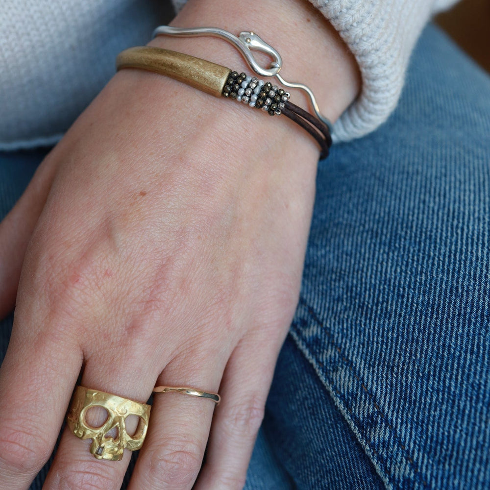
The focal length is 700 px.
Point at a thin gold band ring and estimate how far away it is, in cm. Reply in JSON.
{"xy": [188, 392], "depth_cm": 19.2}
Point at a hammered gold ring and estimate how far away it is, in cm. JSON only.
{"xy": [110, 423], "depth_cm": 18.3}
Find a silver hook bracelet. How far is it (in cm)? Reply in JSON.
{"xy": [246, 50], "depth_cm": 19.7}
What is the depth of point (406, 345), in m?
0.197
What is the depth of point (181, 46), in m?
0.204
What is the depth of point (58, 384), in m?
0.183
